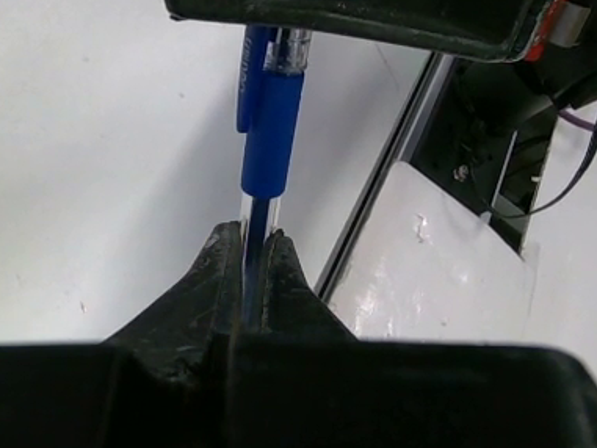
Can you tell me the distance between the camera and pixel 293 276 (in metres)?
0.11

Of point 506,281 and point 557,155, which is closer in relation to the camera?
point 506,281

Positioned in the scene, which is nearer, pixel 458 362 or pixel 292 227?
pixel 458 362

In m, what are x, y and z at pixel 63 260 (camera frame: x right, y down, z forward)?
(-0.125, 0.019, 0.325)

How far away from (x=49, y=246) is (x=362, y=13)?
0.26 meters

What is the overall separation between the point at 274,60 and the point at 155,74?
0.29 m

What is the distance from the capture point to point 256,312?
0.10 m

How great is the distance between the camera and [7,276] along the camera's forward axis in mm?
310

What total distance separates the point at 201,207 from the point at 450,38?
0.26m

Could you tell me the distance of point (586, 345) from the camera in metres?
0.48

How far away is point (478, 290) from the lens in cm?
44.3

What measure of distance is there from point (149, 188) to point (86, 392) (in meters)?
0.33

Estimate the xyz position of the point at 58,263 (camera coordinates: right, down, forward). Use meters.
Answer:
(-0.127, 0.021, 0.324)

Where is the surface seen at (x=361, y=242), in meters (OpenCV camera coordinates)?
(0.041, 0.011, 0.413)

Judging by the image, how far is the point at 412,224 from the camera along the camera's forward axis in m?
0.43

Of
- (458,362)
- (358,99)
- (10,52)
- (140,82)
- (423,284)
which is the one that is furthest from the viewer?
(358,99)

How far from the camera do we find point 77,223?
334 mm

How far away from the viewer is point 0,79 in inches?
13.32

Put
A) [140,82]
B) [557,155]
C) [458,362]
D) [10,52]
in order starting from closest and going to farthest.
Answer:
[458,362] → [10,52] → [140,82] → [557,155]

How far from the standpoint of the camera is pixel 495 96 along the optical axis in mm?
457

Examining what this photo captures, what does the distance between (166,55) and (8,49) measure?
0.10m

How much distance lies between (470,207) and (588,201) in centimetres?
14.8

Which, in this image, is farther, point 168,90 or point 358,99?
point 358,99
